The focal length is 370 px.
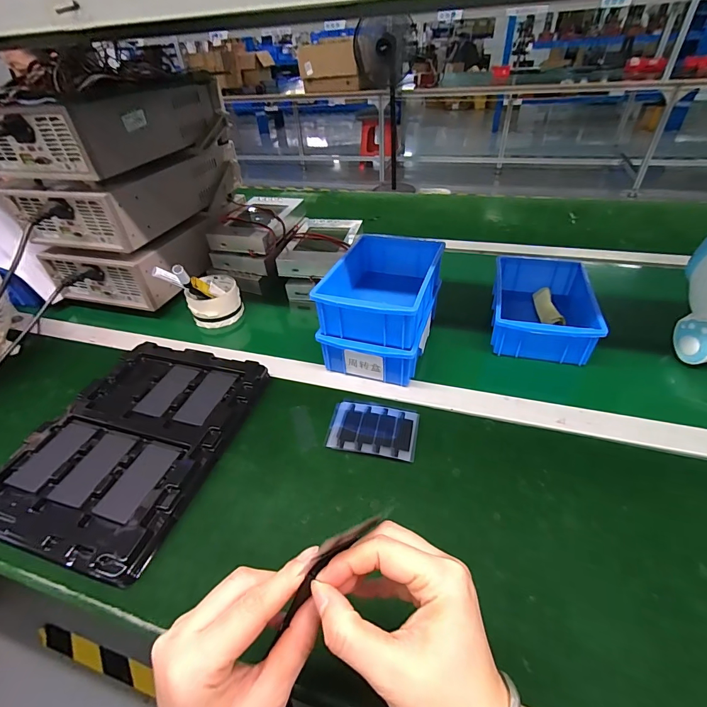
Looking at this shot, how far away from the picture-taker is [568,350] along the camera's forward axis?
509 millimetres

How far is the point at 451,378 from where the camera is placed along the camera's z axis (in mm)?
676

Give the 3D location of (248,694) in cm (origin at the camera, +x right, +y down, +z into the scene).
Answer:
(-5.4, 17.4, 19.1)

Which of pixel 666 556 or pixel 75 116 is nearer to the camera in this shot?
pixel 666 556

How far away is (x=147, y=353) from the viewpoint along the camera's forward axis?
0.550 m

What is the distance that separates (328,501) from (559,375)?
47.5 cm

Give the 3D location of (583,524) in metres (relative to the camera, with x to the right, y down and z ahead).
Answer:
(0.218, 0.163, 0.355)

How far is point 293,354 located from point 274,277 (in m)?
0.175

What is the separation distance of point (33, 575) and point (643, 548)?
1.827 ft

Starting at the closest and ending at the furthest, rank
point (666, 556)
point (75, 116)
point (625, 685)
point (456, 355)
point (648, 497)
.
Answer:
point (625, 685), point (666, 556), point (648, 497), point (75, 116), point (456, 355)

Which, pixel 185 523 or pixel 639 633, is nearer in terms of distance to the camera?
pixel 639 633

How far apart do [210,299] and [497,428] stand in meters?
0.468

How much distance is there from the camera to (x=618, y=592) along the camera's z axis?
30.9cm

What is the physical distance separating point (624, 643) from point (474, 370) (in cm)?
43.7

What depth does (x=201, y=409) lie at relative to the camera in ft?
1.504

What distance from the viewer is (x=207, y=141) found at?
704 mm

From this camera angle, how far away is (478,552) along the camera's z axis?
1.110ft

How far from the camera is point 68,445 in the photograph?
429mm

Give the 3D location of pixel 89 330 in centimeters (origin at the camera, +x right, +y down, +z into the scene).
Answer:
(-45.9, -4.0, 65.0)

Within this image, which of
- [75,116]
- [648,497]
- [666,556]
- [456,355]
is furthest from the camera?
[456,355]

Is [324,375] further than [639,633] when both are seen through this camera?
Yes

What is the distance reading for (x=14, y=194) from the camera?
1.938 ft

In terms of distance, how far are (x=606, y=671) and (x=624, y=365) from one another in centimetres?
44.8
